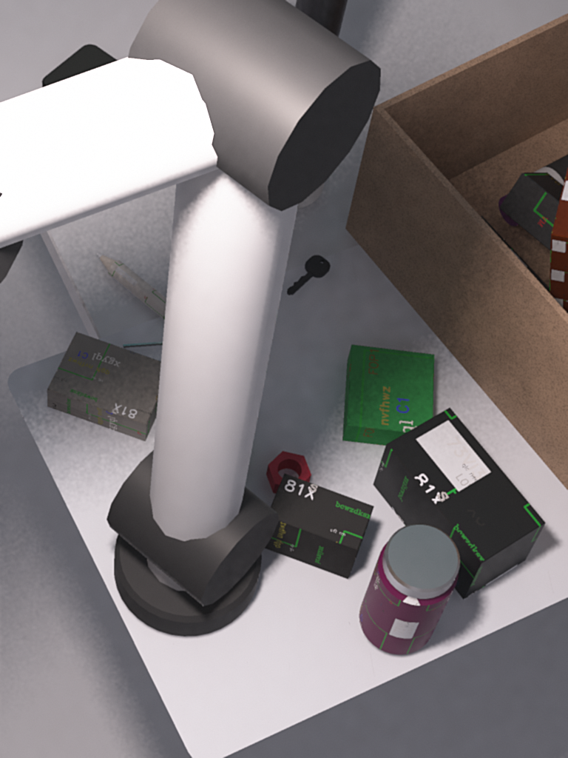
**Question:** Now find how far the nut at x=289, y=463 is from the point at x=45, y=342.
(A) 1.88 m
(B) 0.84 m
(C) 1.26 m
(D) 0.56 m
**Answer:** B

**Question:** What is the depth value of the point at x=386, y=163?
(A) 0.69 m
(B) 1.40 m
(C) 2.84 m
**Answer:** B

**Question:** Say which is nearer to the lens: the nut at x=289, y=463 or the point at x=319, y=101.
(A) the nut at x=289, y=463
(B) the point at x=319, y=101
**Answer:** B

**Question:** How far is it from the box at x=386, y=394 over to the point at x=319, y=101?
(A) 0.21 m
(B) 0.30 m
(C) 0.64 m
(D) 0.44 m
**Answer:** C

